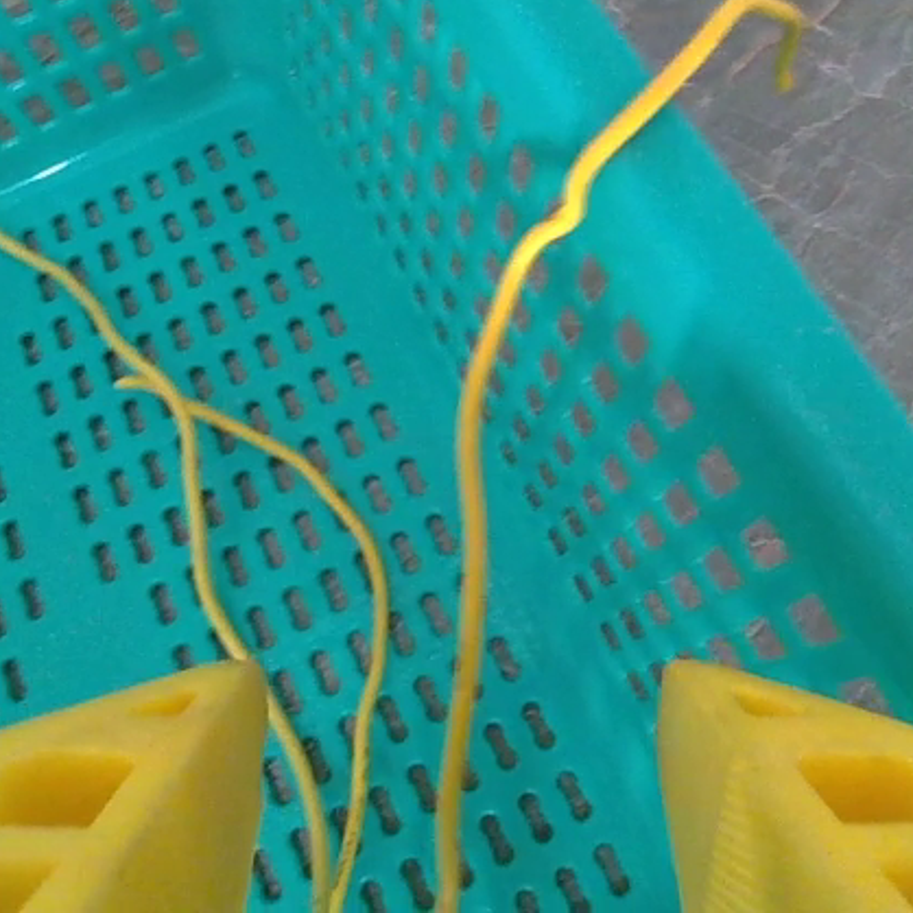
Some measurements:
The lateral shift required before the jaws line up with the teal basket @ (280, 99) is 4.9 centimetres to the left.
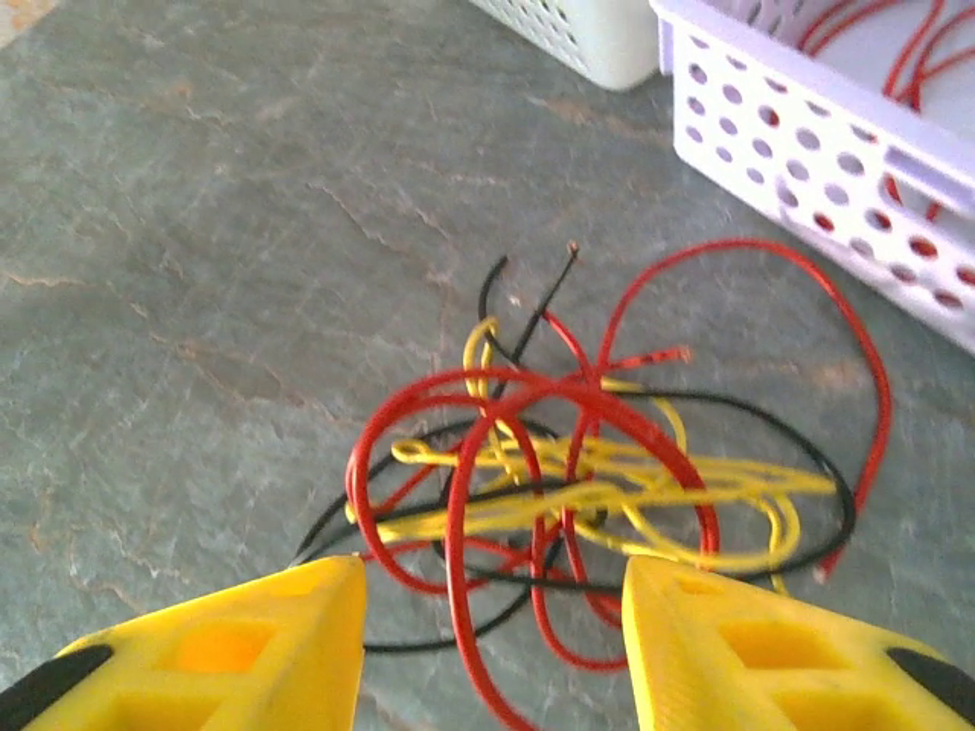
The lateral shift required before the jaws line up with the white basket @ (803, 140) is 9.6 centimetres to the right.
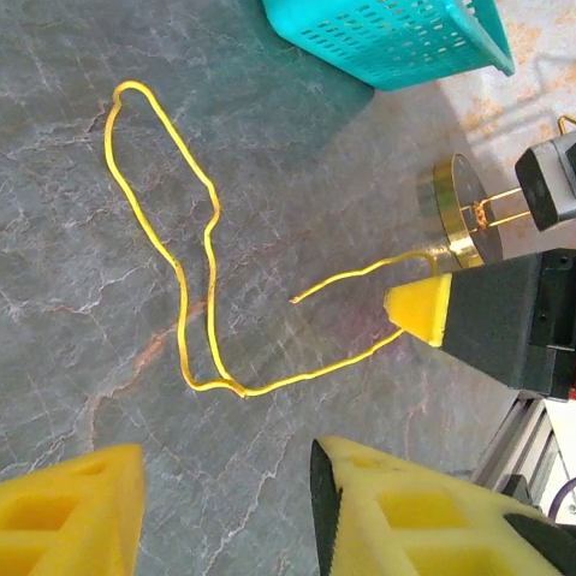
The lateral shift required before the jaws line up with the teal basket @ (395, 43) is 12.0 centimetres to the right.
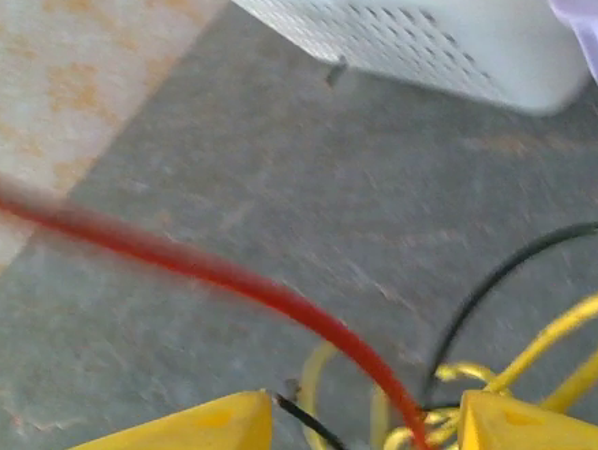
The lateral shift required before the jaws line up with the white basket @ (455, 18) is 2.9 centimetres to the right.
